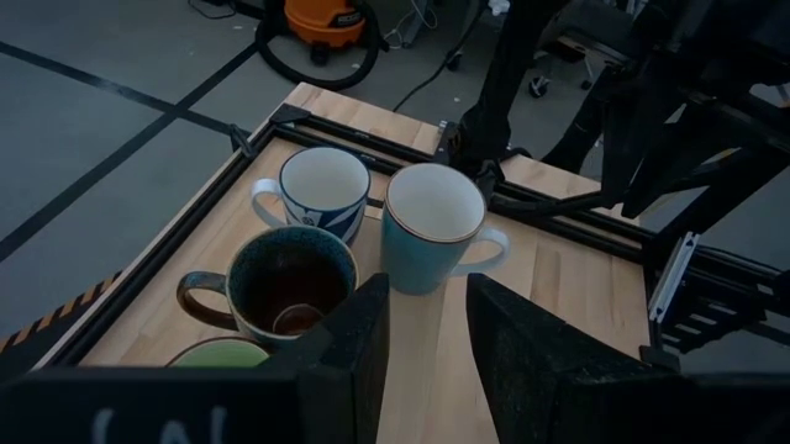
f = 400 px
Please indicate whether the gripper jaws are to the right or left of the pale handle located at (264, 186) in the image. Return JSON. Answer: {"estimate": "right"}
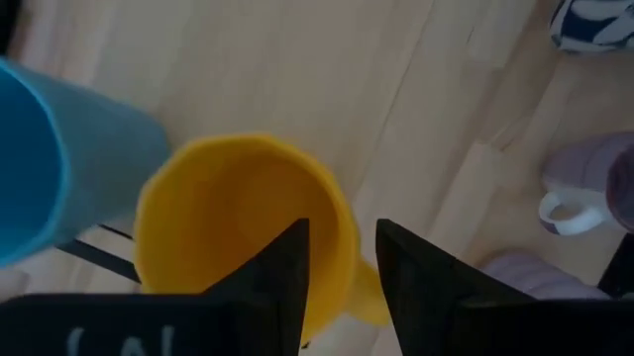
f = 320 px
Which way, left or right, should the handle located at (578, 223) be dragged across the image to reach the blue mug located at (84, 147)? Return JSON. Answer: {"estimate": "left"}
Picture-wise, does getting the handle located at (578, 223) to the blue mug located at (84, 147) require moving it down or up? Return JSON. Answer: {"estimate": "up"}
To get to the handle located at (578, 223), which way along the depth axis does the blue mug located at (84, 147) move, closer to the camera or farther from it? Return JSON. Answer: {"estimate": "farther"}
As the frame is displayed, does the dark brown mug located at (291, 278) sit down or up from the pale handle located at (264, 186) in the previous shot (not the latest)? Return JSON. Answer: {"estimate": "down"}
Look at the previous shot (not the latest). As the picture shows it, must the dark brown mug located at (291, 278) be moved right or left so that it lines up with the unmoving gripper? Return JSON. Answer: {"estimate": "right"}
